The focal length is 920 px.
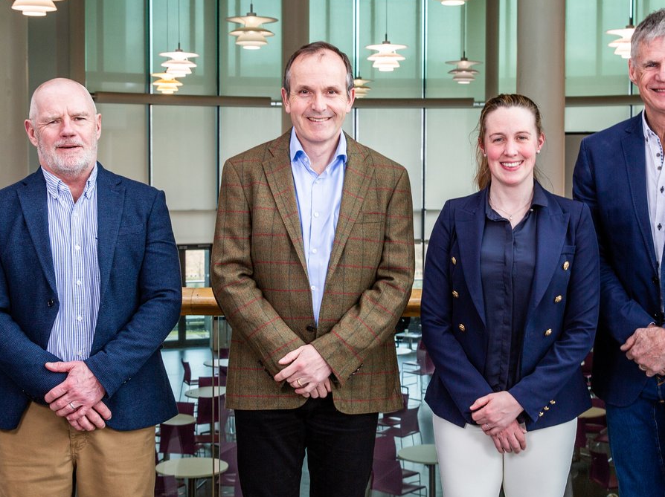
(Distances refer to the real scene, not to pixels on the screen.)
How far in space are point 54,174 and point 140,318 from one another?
20.2 inches

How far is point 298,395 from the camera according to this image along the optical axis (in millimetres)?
2740

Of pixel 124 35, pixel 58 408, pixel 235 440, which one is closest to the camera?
pixel 58 408

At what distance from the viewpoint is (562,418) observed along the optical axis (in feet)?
8.80

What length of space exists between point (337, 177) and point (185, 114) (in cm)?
1747

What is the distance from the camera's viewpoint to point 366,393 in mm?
2770

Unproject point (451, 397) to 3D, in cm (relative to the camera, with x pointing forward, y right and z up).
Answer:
(272, 36, -45)

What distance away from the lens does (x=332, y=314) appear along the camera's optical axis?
9.05 ft

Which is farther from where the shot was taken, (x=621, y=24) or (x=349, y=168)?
(x=621, y=24)

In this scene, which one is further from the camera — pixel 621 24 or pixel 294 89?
pixel 621 24

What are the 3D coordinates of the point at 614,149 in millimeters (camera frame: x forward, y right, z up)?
(2851, 883, 310)

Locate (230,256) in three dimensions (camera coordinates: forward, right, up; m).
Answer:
(2.76, -0.30, -0.02)

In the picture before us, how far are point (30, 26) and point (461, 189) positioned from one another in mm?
9473

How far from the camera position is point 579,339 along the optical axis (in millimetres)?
2675

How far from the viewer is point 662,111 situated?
9.01ft

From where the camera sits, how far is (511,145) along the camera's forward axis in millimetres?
2707

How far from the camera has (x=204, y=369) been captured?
3634 millimetres

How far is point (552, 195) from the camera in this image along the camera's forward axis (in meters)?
2.83

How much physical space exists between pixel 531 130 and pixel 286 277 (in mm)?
854

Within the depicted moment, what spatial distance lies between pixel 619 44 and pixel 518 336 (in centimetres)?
1274

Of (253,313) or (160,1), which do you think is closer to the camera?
(253,313)

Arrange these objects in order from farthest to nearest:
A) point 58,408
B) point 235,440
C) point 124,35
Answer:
point 124,35 → point 235,440 → point 58,408

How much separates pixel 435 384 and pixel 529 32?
7.97 meters
